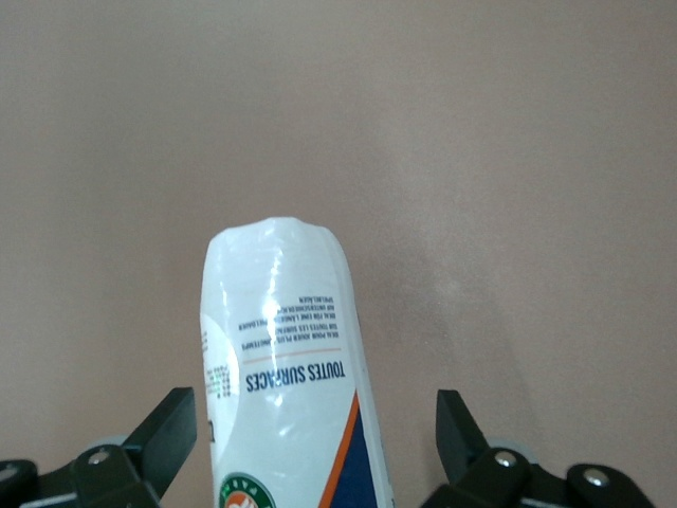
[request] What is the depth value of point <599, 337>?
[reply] 0.208 meters
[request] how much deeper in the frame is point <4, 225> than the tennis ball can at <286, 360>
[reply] 0.154 meters
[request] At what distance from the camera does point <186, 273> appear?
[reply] 0.263 meters
